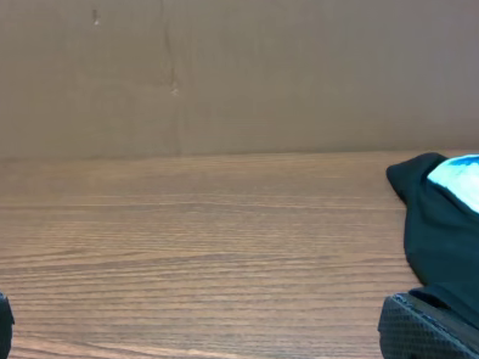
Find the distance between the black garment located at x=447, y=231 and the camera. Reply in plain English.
Close to 38 centimeters.

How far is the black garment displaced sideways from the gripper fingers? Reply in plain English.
Looks like 25 centimeters right.

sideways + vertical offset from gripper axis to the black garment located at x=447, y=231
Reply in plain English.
Shift 25 centimeters right and 15 centimeters down.

